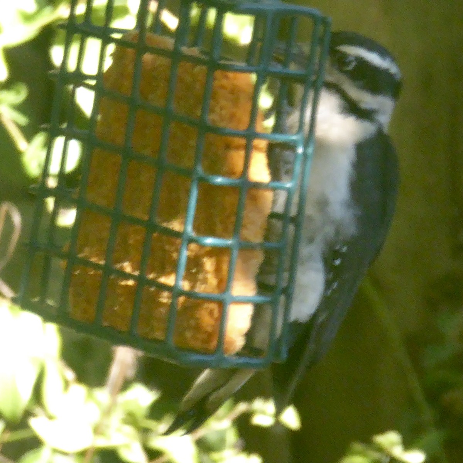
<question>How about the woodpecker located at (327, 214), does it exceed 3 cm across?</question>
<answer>yep</answer>
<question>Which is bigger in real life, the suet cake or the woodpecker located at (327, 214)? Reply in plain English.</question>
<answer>The woodpecker is bigger in reality.</answer>
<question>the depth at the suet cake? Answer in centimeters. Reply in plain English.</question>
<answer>I'd estimate 36.9 cm.</answer>
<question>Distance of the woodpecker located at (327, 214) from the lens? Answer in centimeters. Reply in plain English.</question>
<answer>Roughly 44.8 cm.</answer>
